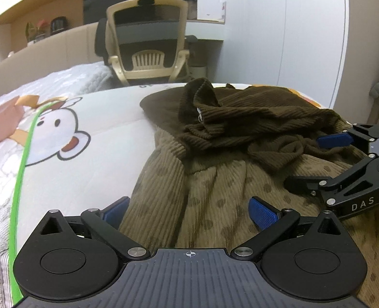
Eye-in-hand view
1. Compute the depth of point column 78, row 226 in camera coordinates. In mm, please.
about 78 mm
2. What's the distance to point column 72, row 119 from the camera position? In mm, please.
about 277 mm
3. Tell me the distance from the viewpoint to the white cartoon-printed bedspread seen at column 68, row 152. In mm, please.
about 219 mm
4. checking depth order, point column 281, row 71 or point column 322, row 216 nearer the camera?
point column 322, row 216
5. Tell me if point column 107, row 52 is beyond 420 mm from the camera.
yes
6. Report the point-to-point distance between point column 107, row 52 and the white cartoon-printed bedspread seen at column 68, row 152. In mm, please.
about 952 mm
